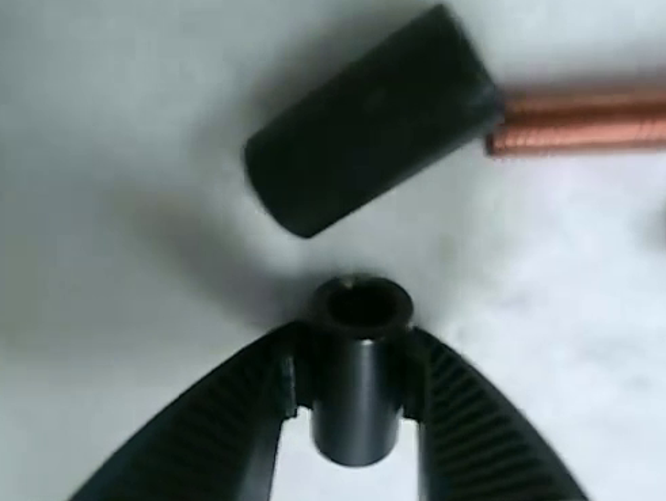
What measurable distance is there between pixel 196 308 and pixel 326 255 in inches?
1.12

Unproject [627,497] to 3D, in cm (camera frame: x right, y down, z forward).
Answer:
(6.9, 5.8, 13.9)

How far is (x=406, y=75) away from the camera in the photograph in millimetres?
82

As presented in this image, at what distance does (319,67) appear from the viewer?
0.089 metres

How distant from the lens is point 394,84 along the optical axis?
8.3 cm

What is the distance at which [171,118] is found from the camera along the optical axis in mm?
96

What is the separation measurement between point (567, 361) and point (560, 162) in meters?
0.044

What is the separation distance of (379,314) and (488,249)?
24 mm

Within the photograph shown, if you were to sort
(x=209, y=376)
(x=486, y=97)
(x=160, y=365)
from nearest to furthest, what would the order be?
(x=486, y=97) < (x=209, y=376) < (x=160, y=365)

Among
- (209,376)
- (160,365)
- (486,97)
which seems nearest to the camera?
(486,97)

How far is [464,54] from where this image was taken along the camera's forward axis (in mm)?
79

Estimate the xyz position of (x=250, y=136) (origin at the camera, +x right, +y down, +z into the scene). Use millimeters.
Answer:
(-13, -18, 96)

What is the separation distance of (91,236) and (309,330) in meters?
0.042

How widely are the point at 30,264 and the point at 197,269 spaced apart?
30 mm

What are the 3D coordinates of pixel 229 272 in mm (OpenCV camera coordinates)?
(-19, 4, 114)

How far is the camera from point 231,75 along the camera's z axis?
0.091 m

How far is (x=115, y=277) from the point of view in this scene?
116mm

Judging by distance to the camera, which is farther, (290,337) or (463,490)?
(290,337)

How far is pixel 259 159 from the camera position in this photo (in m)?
0.092

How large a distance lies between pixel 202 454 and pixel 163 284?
38 millimetres

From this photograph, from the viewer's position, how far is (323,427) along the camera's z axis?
0.117m

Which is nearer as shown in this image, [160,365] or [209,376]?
[209,376]
